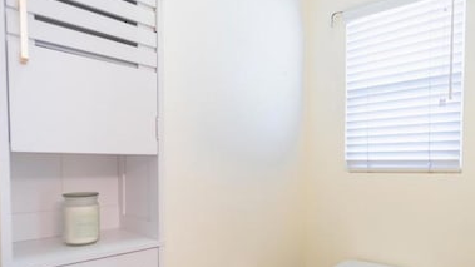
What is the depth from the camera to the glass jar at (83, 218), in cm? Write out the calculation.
Edges: (80, 191), (80, 245)
Real size across the line of sight ≈ 17.0 cm
Size in the image = 245 - 191 = 54 px
Focal length ≈ 330 px
Distance from the camera = focal length * real size / size in the image = 330 * 17.0 / 54 = 103.9 cm
